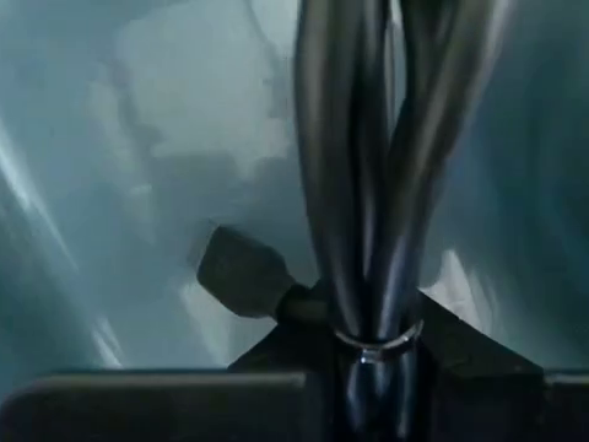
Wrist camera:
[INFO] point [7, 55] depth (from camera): 93 millimeters.
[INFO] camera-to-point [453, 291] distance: 112 millimeters.
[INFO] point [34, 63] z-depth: 94 millimeters.
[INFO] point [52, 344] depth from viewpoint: 114 millimeters.
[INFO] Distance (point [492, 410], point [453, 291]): 70 millimeters.
